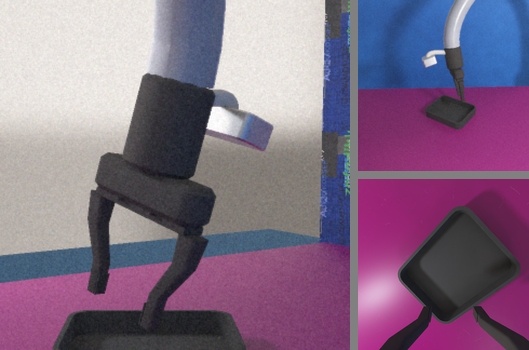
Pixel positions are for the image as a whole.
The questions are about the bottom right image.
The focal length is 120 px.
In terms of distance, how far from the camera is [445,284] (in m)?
0.194

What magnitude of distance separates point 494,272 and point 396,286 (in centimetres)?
17.0

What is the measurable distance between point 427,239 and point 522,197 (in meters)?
0.128

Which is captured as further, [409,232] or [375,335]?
[375,335]

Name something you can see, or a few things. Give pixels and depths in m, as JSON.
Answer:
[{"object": "tray", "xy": [458, 266], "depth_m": 0.182}]

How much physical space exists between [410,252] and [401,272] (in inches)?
1.43

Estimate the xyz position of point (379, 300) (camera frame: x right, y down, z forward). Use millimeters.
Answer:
(-128, 73, 242)

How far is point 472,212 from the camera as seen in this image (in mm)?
141

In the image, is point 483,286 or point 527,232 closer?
point 527,232

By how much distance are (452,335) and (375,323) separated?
170mm

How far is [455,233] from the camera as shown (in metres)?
0.172

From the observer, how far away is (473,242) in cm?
16.9

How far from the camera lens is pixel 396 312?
0.785 feet

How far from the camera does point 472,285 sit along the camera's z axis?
18.4 centimetres

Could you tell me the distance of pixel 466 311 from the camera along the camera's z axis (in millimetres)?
173

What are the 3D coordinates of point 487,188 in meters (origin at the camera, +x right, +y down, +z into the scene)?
(0.056, -0.096, 0.152)

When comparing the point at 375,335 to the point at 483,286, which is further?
the point at 375,335

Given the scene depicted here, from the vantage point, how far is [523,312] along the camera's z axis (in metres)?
0.177
